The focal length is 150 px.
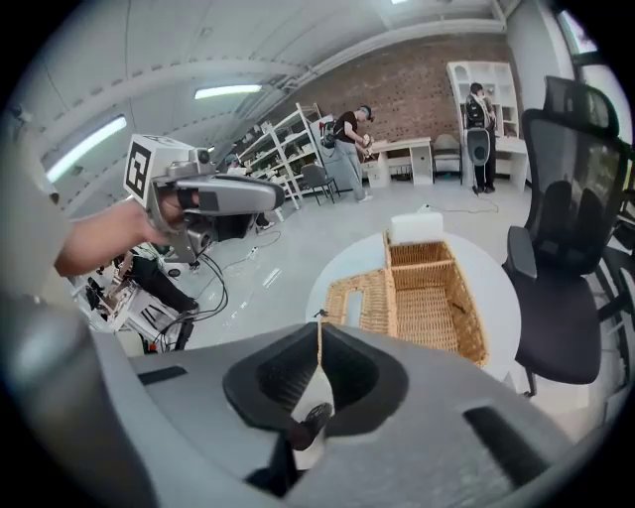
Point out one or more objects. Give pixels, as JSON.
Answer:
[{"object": "thin tan strand", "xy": [318, 337]}]

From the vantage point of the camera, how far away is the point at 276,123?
324.6 centimetres

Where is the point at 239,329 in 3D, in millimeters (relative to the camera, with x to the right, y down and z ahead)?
(-790, 834, 1314)

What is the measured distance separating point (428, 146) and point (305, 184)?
10.302 ft

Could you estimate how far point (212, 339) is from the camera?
1.319 m

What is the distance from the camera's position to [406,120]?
6.851 ft

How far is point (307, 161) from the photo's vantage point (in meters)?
3.551

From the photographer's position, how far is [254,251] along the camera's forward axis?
2543mm

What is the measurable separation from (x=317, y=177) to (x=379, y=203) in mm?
1193

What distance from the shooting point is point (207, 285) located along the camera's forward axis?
88.18 inches

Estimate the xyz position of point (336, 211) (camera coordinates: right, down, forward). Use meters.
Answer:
(0.339, -0.632, 2.576)

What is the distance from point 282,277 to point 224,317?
33.87 inches

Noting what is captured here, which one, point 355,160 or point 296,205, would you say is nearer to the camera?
point 355,160

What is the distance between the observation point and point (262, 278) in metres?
1.848

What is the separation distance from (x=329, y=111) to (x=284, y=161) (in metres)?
1.668

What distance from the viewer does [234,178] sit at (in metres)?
0.155

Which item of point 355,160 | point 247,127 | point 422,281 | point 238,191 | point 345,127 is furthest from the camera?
point 247,127

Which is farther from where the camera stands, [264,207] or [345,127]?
[345,127]
